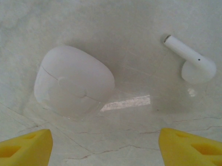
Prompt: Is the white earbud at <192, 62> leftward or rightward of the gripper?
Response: Right.

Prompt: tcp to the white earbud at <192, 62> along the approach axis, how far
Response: 8 mm.

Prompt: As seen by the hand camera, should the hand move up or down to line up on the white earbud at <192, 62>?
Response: Up.

